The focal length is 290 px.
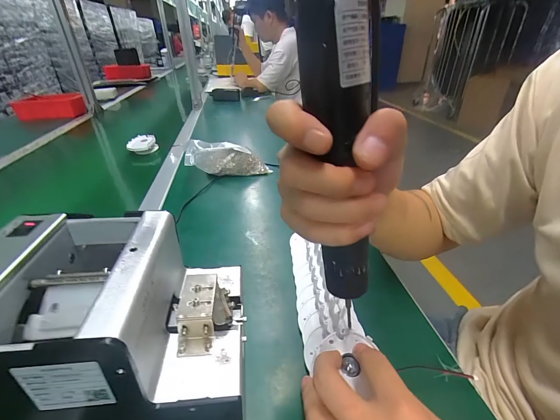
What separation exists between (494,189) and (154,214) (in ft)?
1.072

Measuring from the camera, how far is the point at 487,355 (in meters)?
0.344

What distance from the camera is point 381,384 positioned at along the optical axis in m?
0.195

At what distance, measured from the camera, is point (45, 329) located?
0.176 m

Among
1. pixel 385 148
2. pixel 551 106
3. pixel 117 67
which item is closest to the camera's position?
pixel 385 148

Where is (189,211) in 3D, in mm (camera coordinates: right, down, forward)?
(-163, 2, 518)

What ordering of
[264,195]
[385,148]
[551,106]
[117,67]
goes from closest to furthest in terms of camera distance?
1. [385,148]
2. [551,106]
3. [264,195]
4. [117,67]

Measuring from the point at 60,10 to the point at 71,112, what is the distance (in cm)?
35.4

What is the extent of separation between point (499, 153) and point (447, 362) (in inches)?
8.33

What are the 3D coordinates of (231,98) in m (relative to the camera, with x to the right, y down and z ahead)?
(-0.231, -0.525, 1.353)

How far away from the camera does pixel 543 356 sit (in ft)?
0.878

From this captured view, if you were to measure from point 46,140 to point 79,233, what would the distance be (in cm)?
89.8

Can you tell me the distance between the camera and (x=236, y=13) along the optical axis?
1597mm

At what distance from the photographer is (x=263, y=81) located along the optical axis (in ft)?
5.092

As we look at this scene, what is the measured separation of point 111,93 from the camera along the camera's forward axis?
1.435 meters

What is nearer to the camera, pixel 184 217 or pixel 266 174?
pixel 184 217

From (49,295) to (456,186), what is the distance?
1.272 feet

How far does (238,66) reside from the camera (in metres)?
2.029

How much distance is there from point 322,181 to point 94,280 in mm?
163

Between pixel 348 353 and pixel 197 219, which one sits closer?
pixel 348 353

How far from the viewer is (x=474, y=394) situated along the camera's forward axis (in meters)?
0.251

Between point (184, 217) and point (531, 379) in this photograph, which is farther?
point (184, 217)

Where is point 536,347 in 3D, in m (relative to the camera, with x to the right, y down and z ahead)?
(0.248, 0.133, 0.277)
